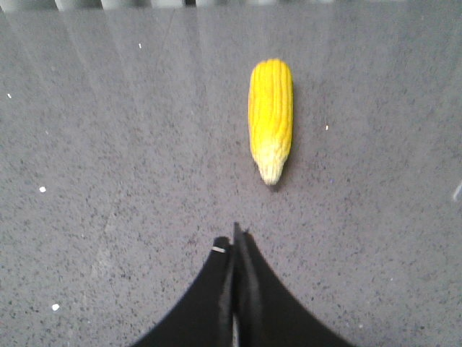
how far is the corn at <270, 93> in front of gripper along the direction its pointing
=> 301 mm
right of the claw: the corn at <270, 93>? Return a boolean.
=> true
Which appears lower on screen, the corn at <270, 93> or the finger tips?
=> the finger tips
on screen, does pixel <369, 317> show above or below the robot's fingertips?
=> below
